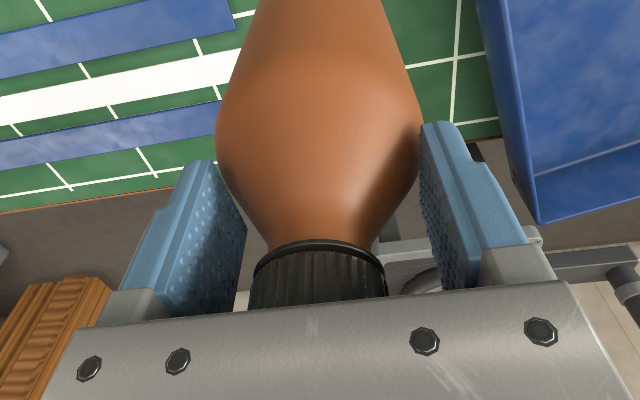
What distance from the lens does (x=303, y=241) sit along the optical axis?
0.087m

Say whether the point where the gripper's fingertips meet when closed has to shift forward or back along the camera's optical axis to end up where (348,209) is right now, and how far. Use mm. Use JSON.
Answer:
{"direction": "back", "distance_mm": 31}

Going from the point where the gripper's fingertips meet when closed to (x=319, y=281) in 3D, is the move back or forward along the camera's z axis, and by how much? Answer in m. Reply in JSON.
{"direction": "back", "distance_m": 0.052}

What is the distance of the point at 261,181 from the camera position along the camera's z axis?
0.352ft

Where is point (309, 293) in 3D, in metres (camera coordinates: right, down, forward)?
(-0.002, 0.020, 0.078)

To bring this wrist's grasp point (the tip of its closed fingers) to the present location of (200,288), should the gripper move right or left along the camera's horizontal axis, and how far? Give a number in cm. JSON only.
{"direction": "left", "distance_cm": 3.5}

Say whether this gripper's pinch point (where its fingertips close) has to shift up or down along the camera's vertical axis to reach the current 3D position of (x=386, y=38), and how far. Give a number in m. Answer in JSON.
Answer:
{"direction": "up", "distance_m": 0.057}

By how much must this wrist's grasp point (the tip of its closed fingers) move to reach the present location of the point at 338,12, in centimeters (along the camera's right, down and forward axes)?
(0.6, -6.5, 0.6)

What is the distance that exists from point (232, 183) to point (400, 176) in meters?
0.056

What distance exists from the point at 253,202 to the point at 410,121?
5.7 centimetres

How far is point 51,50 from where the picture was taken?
0.401 meters

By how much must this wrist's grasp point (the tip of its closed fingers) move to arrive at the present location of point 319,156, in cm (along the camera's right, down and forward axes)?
(-0.1, -0.6, -2.9)

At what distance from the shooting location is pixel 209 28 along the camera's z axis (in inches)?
15.13

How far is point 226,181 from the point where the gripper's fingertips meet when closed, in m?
0.035

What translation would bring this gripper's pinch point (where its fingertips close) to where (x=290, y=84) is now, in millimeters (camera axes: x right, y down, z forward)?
(-10, -28, -23)

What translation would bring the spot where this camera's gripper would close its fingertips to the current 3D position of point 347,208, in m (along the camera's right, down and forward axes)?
(0.007, 0.008, -0.031)

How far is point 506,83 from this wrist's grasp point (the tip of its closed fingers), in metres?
0.313

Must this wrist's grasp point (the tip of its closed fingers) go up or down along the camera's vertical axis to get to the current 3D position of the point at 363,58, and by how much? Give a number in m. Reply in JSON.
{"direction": "up", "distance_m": 0.038}

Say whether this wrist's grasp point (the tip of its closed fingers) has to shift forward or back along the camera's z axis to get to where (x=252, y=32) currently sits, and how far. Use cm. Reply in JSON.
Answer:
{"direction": "forward", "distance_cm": 2.0}

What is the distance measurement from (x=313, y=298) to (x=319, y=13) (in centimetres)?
10.7
